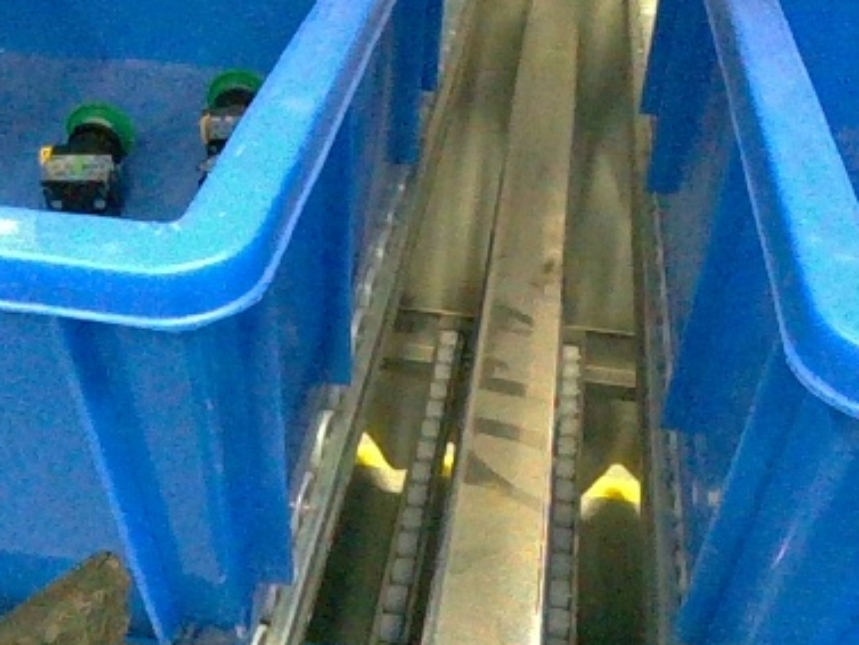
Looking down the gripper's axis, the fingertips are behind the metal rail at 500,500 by nineteen centimetres.
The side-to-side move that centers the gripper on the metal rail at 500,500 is two centimetres right.
